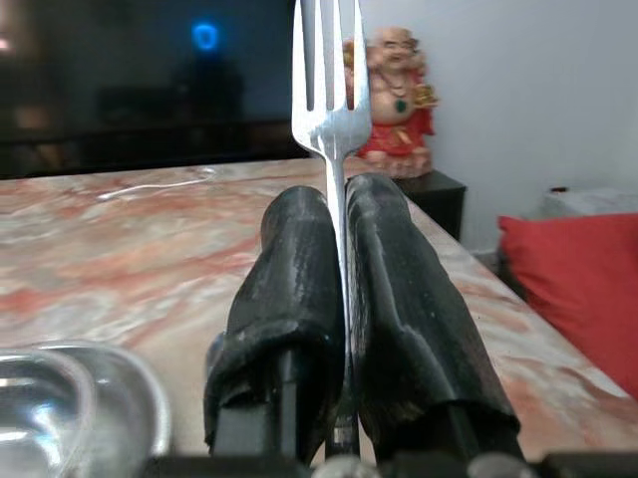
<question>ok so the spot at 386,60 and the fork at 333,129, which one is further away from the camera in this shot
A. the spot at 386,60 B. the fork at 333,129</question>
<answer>A.</answer>
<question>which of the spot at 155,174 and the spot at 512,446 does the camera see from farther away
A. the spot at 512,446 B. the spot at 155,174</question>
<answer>B.</answer>
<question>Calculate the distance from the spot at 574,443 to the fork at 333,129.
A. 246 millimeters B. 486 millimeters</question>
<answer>A.</answer>
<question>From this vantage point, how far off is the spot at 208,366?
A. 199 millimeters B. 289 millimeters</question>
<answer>B.</answer>
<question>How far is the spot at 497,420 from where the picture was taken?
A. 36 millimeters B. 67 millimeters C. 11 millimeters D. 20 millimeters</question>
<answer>B.</answer>
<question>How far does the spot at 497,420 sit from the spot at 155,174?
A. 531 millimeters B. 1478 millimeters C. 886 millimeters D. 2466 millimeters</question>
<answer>C.</answer>
